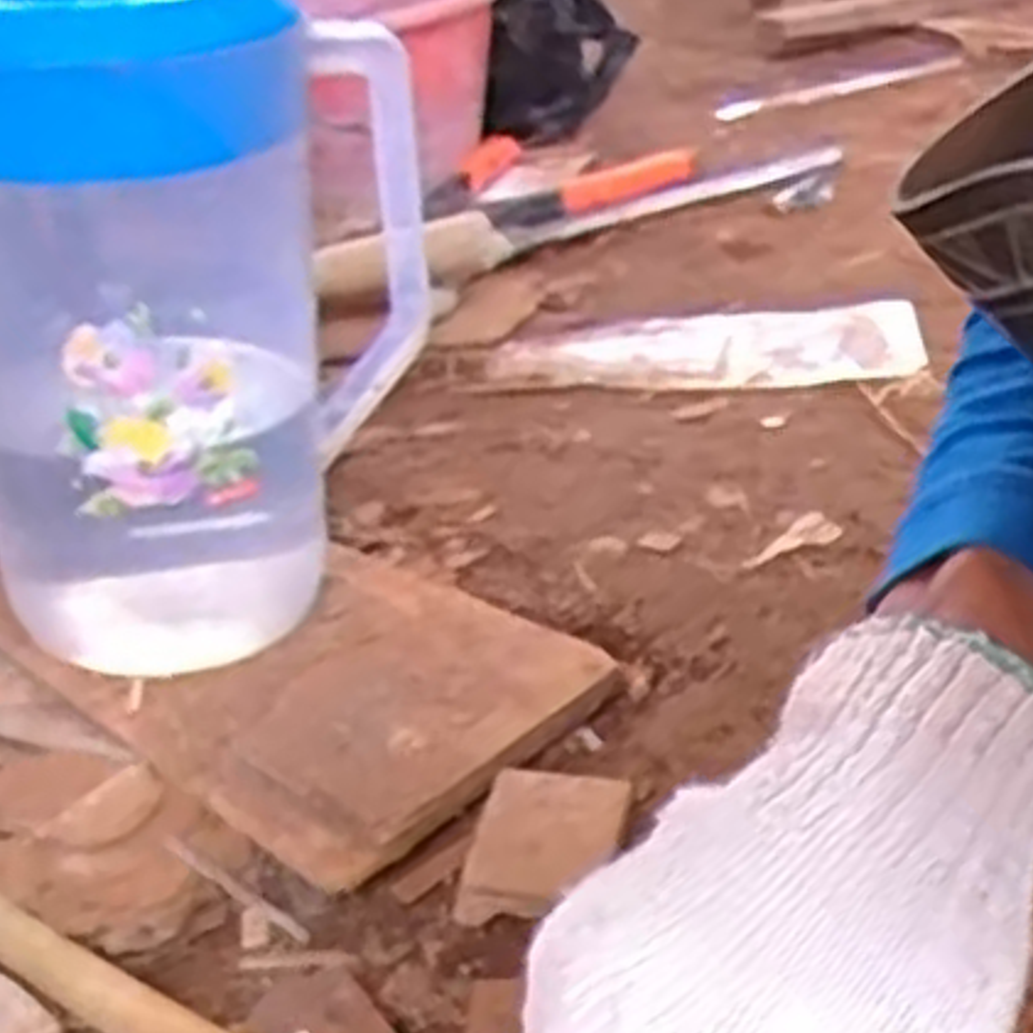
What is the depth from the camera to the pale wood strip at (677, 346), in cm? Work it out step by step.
Opposite edges: (481, 375), (922, 338)
Actual span parallel to the image plane ~ 25.5 cm
Span in the image = sqrt((922 - 481)**2 + (375 - 338)**2) = 443 px
Focal length ~ 1460 px
Distance from the camera = focal length * actual span / span in the image = 1460 * 25.5 / 443 = 84.0 cm
